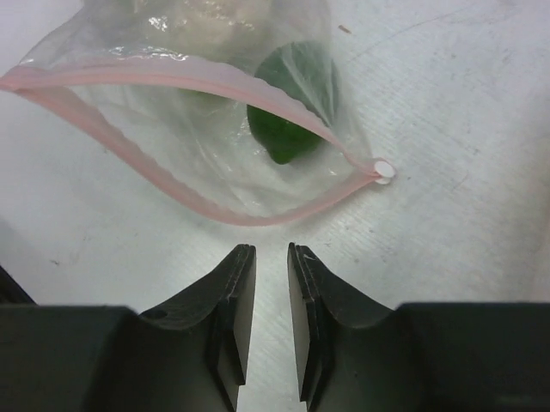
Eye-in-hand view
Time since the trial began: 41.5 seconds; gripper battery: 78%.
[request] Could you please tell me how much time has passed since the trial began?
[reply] 41.5 seconds have passed since the trial began.
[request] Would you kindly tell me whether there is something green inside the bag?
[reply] Yes, there is.
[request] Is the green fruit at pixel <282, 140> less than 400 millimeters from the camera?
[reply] yes
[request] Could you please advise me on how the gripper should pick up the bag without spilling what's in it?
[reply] Grip the rim gently with its edges pinched together, and lift slowly with the opening facing up.
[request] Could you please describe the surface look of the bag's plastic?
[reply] See-through, shiny and wrinkled
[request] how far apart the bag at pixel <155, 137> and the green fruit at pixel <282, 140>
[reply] 119 millimeters
